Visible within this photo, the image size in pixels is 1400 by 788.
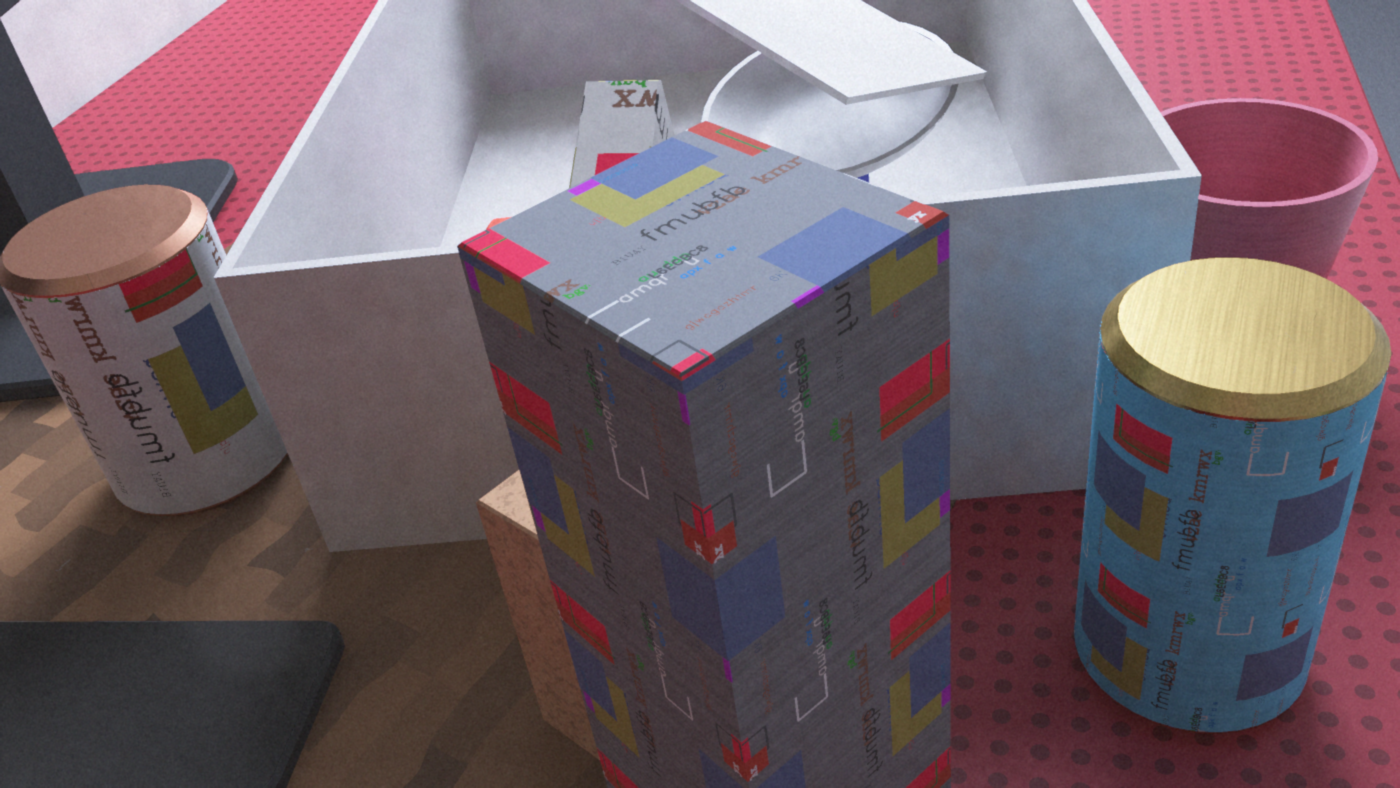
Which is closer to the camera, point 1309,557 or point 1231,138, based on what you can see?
point 1309,557

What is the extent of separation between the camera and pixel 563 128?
0.72 metres

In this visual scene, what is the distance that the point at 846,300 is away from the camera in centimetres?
21.4

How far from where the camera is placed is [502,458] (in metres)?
0.43

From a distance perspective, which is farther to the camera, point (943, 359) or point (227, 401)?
point (227, 401)

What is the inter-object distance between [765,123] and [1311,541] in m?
0.34

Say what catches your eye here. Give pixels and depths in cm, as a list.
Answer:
- can (144,346): 43.9 cm

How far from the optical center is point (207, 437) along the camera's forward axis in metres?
0.47

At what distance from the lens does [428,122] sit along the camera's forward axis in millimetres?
628

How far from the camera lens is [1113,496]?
1.064 ft

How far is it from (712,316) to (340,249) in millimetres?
320

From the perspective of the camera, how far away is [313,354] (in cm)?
40.7

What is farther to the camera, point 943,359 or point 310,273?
point 310,273

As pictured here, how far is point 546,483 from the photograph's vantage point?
0.26 m

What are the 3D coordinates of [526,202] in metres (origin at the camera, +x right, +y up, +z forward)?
(-0.091, 0.100, 0.655)

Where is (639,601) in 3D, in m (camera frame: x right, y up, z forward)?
(-0.012, -0.042, 0.254)

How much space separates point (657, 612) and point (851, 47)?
0.33 m

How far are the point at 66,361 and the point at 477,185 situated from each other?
277 millimetres
